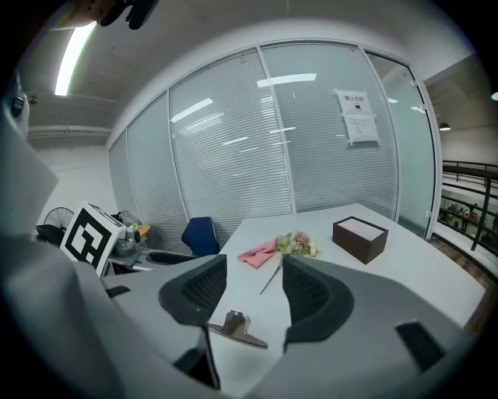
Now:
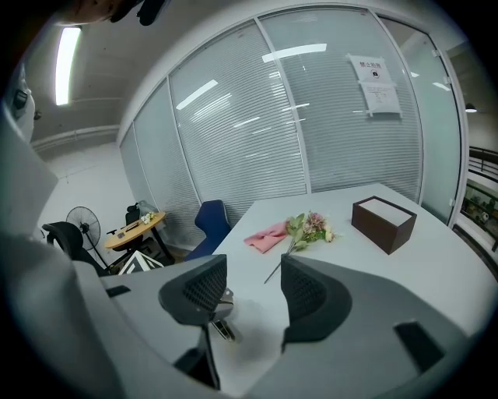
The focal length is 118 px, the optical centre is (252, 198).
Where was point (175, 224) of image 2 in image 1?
[158, 238]
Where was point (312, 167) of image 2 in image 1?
[297, 187]
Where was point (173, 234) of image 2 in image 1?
[156, 248]
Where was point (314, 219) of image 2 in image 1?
[300, 237]
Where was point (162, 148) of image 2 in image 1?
[151, 159]
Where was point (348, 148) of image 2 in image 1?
[329, 170]
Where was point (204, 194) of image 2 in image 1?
[192, 210]
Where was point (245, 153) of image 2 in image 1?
[235, 172]
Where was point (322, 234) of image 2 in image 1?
[307, 250]
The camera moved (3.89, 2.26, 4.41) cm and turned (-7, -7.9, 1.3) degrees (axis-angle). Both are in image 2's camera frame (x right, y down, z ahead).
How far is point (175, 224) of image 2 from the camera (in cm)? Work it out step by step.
Same point in image 1: (158, 238)
Lens distortion: too large to triangulate
Estimated depth ≈ 160.4 cm
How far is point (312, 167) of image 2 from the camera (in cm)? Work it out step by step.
Same point in image 1: (297, 187)
Lens distortion: small
With the camera's turn undone = (297, 187) rotated by (7, 7.9, -1.3) degrees = (318, 170)
Shift in x = 318 - 312 = 6 px, too small to triangulate
Estimated depth ≈ 76.5 cm
